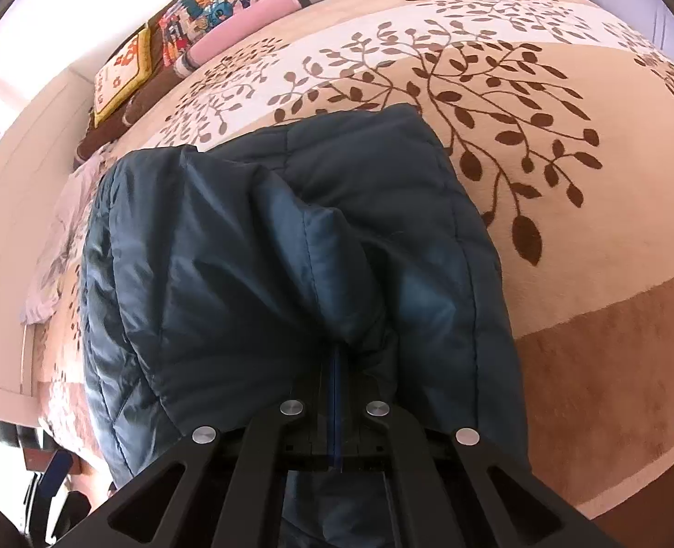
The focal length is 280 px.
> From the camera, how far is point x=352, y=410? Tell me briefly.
7.8 cm or so.
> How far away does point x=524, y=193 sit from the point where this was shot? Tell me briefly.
The depth is 16.5 cm.
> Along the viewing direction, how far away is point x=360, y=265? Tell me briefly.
It's about 10.0 cm away.
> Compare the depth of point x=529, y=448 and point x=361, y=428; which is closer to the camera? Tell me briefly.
Point x=361, y=428.
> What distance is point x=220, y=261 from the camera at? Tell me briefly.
It's roughly 10.1 cm from the lens.
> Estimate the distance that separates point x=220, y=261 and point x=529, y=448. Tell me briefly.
roughly 19.5 cm
